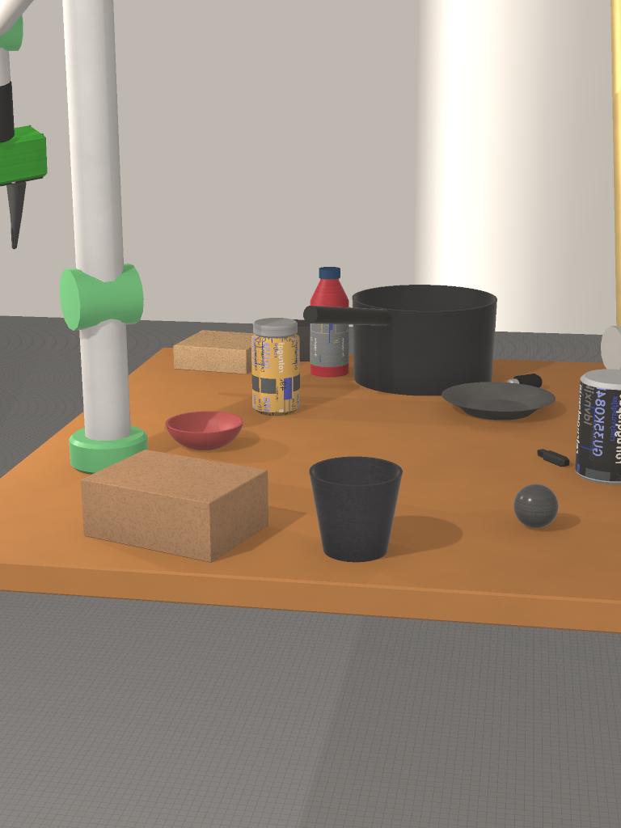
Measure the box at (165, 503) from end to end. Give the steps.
Real span ≈ 17.9 cm
Opposite edges: (82, 489), (267, 521)
Apparent span = √((267 - 82)² + (521 - 489)²) = 188 px
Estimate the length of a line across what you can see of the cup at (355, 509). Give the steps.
Real span ≈ 7.0 cm
Opposite edges: (316, 509), (394, 509)
Apparent span = 394 - 316 = 78 px
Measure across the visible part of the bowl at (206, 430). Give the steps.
Real span ≈ 8.1 cm
Opposite edges: (168, 430), (239, 430)
Apparent span = 239 - 168 = 71 px
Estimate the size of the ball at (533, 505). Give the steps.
Real span ≈ 4.2 cm
Opposite edges: (513, 505), (558, 505)
Apparent span = 558 - 513 = 45 px
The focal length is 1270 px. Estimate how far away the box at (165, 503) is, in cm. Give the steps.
Distance = focal length × real span / apparent span = 1270 × 17.9 / 188 = 120.9 cm
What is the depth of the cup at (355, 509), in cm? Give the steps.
Distance = focal length × real span / apparent span = 1270 × 7.0 / 78 = 114.0 cm
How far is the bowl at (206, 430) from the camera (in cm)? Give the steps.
Distance = focal length × real span / apparent span = 1270 × 8.1 / 71 = 144.9 cm
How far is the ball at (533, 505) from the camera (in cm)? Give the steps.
Distance = focal length × real span / apparent span = 1270 × 4.2 / 45 = 118.5 cm
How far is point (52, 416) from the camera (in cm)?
466.1
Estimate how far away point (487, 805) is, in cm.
224.6
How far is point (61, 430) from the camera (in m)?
1.54
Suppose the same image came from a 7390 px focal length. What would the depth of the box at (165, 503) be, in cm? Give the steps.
Distance = focal length × real span / apparent span = 7390 × 17.9 / 188 = 703.6 cm
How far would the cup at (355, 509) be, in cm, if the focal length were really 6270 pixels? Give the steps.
Distance = focal length × real span / apparent span = 6270 × 7.0 / 78 = 562.7 cm
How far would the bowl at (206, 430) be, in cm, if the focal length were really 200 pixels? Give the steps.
Distance = focal length × real span / apparent span = 200 × 8.1 / 71 = 22.8 cm
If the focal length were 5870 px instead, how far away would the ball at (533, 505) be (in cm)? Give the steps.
Distance = focal length × real span / apparent span = 5870 × 4.2 / 45 = 547.9 cm
